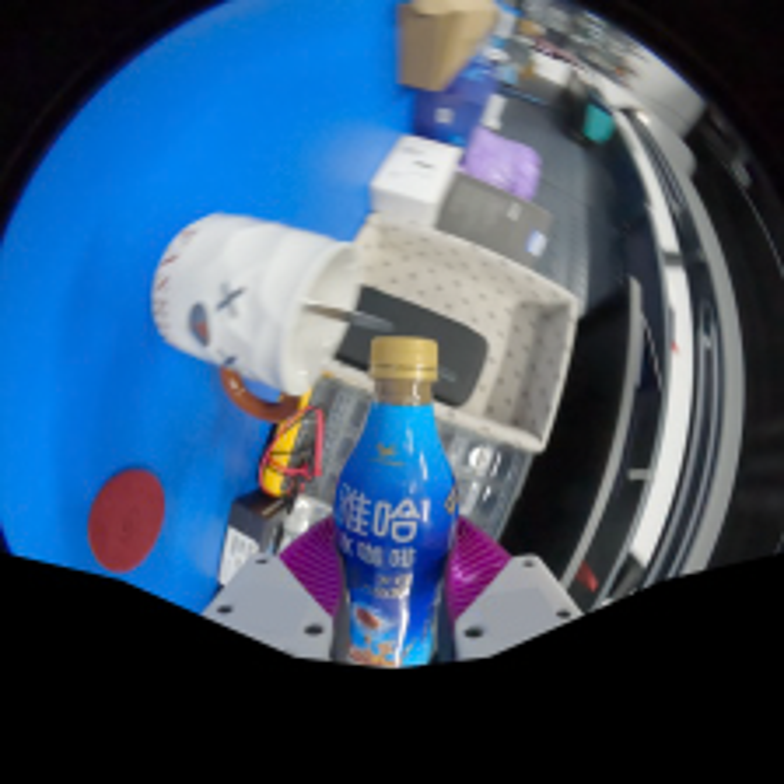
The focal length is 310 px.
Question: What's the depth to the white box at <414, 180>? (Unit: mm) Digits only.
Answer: 358

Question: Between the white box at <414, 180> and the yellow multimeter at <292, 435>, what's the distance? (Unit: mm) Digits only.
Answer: 384

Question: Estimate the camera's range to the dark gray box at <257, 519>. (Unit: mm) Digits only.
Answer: 309

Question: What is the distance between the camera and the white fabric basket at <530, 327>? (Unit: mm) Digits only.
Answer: 470

